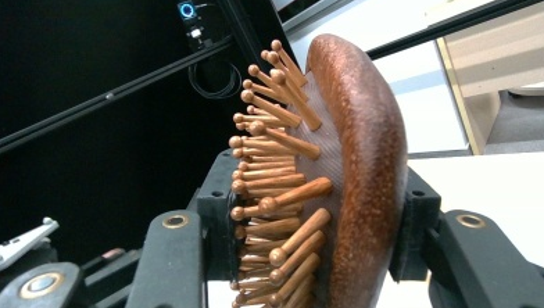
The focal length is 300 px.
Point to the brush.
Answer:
[340,186]

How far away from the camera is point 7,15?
103.2 cm

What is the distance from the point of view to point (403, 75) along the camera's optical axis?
1.372 m

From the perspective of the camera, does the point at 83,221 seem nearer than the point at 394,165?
No

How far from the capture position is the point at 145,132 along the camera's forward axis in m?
1.292

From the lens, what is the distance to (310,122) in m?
0.092

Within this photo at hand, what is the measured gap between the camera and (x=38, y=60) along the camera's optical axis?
1.078 meters

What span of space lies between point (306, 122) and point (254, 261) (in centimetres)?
4.4

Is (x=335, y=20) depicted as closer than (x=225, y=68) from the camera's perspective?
Yes

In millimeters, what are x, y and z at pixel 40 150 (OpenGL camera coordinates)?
(-804, 12, -1060)

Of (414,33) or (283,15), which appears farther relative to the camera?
(283,15)

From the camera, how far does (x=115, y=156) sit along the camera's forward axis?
3.989 ft

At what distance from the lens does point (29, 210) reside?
3.456 ft

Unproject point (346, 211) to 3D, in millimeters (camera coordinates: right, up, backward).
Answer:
(16, -13, -66)

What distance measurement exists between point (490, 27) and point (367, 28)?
475 mm

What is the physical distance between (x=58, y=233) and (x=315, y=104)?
1320mm

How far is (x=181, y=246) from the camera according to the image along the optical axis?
6.7cm

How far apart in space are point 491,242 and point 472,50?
141.3 cm
